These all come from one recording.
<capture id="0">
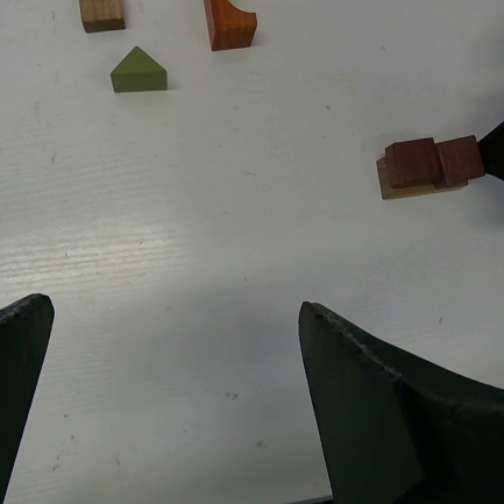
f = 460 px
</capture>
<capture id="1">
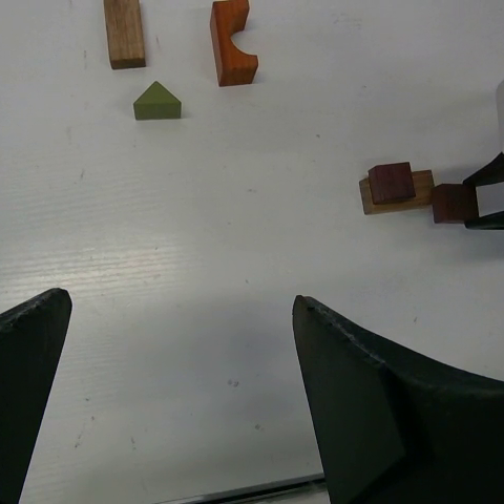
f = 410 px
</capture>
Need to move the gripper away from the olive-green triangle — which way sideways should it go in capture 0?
right
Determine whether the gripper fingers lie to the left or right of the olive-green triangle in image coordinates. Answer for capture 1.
right
